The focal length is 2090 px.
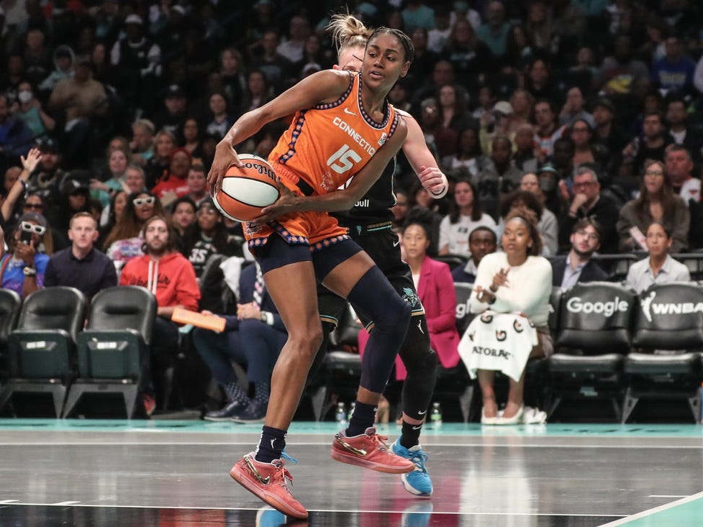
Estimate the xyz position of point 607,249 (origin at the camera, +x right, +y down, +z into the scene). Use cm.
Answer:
(229, -13, 1872)

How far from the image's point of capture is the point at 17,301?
18.0 metres

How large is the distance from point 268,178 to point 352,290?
0.66 metres

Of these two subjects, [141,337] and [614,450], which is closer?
[614,450]

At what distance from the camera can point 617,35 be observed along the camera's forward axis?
79.0ft

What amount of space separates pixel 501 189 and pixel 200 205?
10.3ft

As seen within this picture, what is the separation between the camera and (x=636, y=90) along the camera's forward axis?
22814 mm

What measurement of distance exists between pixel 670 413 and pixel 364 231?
713 cm

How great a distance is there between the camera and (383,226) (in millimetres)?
9853

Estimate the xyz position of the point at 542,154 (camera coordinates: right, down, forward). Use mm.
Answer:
(1961, -1125, 21523)

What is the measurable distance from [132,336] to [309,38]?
942 centimetres

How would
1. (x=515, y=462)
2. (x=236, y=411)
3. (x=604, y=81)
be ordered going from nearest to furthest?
1. (x=515, y=462)
2. (x=236, y=411)
3. (x=604, y=81)

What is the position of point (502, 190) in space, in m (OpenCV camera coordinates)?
(1.46, -0.71, 20.27)

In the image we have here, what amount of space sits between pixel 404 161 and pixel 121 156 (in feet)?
9.97

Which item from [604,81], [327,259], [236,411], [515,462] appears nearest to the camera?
[327,259]

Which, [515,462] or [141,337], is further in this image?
[141,337]

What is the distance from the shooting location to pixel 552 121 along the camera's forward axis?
22.2m

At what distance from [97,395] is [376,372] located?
30.3ft

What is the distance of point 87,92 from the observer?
86.8 feet

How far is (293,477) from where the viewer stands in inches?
384

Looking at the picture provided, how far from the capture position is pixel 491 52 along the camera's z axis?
82.6 feet

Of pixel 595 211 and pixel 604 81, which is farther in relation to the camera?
pixel 604 81

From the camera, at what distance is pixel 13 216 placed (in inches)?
835
